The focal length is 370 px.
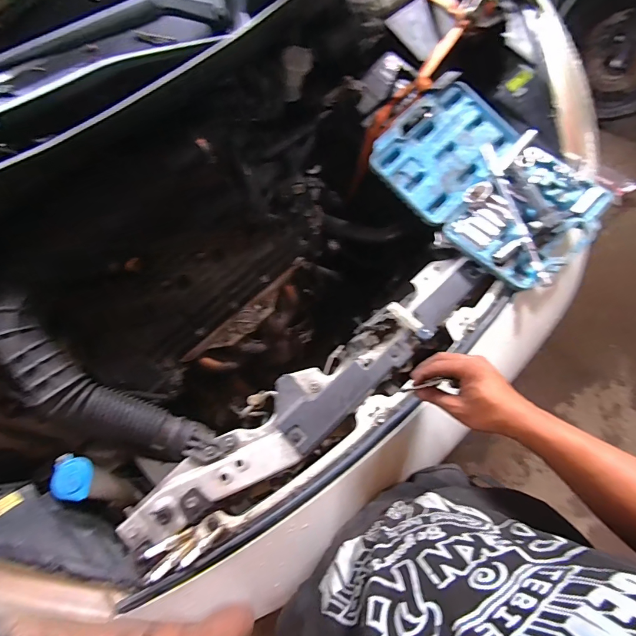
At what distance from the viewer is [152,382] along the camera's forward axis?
0.66 metres

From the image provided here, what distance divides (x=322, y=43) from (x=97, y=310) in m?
0.69

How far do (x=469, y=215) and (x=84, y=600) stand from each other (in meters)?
0.82

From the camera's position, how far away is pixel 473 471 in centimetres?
127.4

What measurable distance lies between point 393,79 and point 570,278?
529mm

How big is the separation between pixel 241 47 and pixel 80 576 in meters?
0.96

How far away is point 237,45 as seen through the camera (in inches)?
30.67

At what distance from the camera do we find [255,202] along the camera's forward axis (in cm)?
68.0

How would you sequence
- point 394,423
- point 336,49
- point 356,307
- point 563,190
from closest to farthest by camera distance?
point 394,423, point 563,190, point 336,49, point 356,307

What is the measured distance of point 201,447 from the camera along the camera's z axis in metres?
0.59

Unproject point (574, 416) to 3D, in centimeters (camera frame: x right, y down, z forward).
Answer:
(92.9, 35.7, 135.8)

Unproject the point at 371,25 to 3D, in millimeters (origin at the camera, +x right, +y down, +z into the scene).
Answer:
(105, -577, 739)

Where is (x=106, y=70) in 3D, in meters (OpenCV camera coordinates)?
(-0.326, -0.382, 0.578)

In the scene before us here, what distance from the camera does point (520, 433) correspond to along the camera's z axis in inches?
16.32

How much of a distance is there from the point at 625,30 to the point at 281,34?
148.4 centimetres

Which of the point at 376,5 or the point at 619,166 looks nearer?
the point at 376,5

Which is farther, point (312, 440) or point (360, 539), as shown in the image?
point (312, 440)

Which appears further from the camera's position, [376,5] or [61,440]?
[376,5]

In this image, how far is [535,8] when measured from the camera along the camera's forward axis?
753mm

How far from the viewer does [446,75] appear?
70.1 cm

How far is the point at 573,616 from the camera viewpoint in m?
0.21

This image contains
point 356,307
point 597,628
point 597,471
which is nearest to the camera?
point 597,628

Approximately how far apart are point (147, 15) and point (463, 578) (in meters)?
0.79
